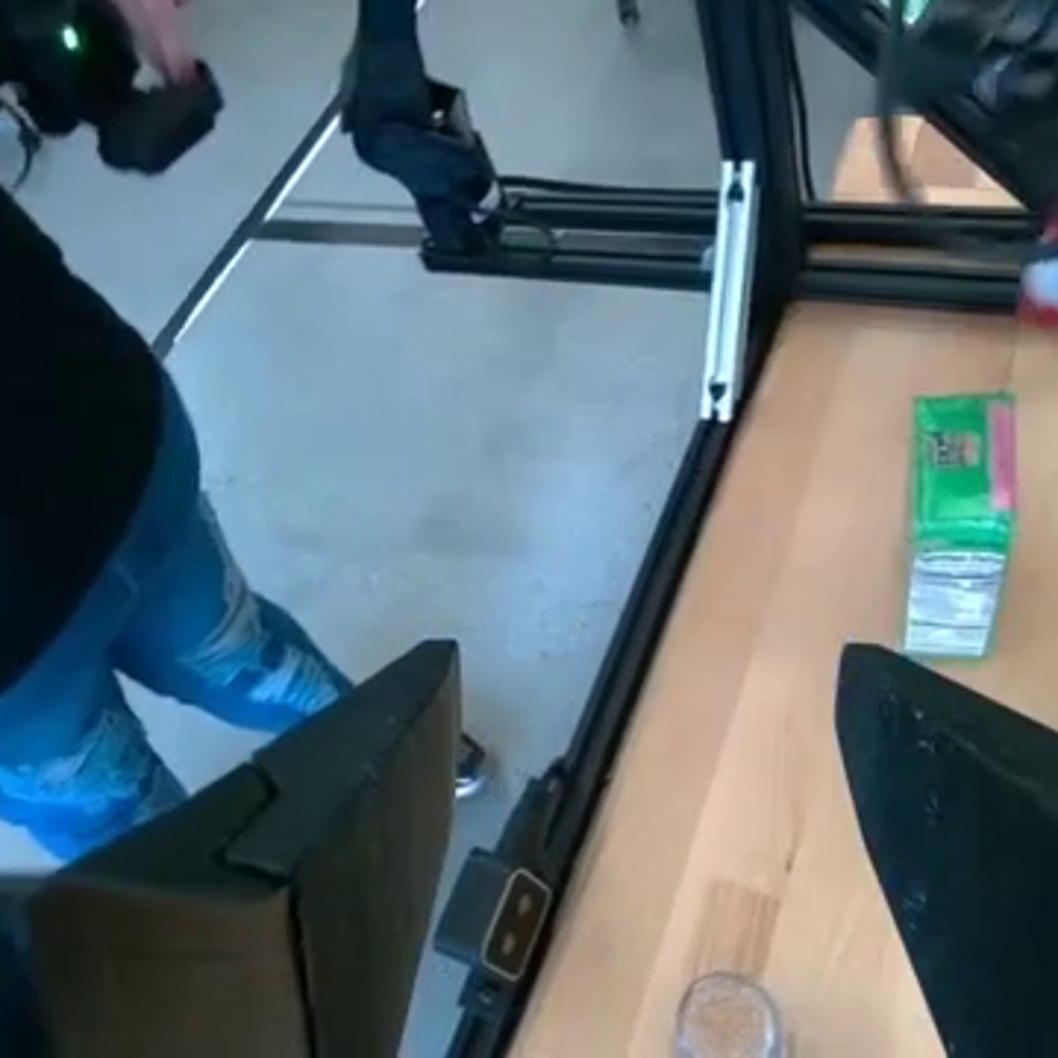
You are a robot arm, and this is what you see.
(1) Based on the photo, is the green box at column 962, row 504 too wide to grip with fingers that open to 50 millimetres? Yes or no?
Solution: no
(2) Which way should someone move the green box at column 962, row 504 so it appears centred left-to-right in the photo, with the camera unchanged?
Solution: left
